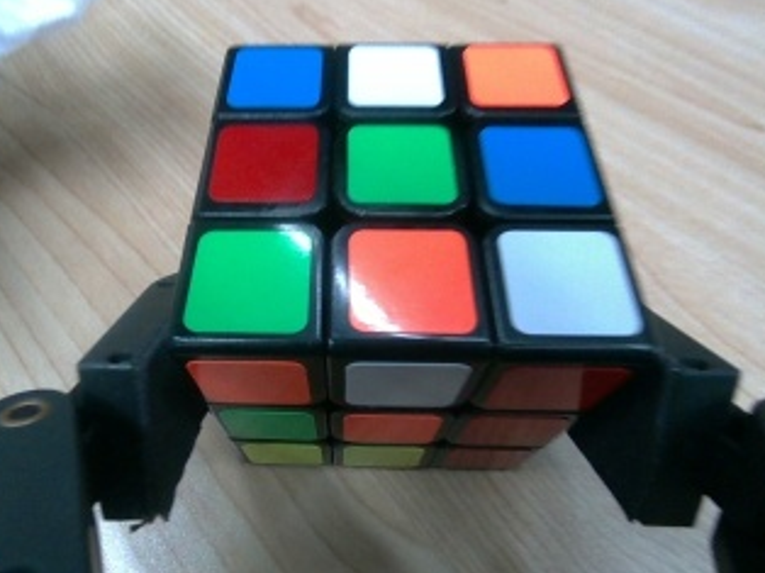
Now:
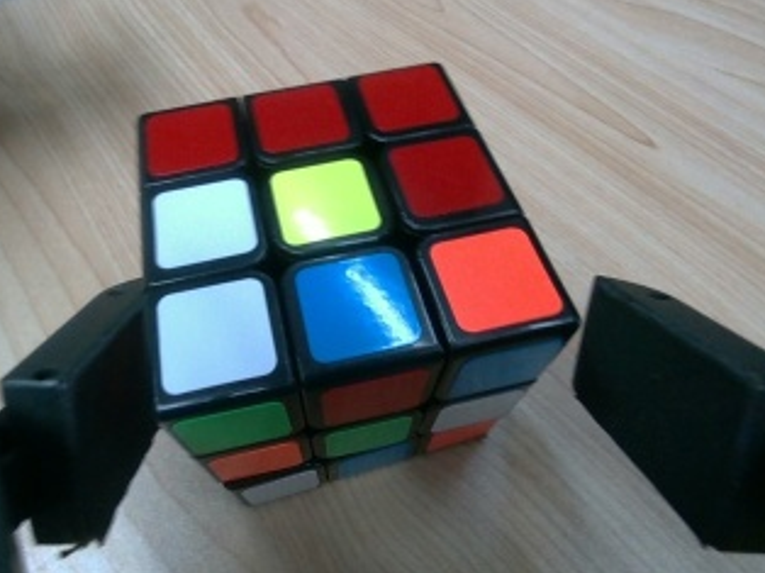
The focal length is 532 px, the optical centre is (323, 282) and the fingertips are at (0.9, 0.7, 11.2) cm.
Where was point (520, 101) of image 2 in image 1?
[612, 91]
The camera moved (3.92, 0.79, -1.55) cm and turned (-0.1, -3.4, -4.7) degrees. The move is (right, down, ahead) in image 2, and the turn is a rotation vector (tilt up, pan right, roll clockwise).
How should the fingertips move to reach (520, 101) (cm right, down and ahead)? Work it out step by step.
Match in image 1: (612, 91)
Lens distortion: small
Without the rotation = (612, 91) rotated by (0.1, 3.4, 4.7) degrees = (670, 110)
Shift in x = 670 - 520 = 150 px
Pixels from centre = 670 - 323 = 347 px
Depth = (focal length * move right - pixels from centre * move ahead) / shift = (532 * 3.92 - 347 * (-1.55)) / 150 = (2085.44 - (-537.85)) / 150 = 2623.29 / 150 = 17.5 cm
Right of the camera = (x - centre x) * depth / focal length = (520 - 323) * 17.5 / 532 = 6.5 cm
Down from the camera = (y - centre y) * depth / focal length = (101 - 282) * 17.5 / 532 = -6.0 cm
From the fingertips = (right, down, depth) - fingertips = (6.5, -6.0, 17.5) - (0.9, 0.7, 11.2) = (5.6, -6.7, 6.3) cm
Would closing now pinch that exact spot? no
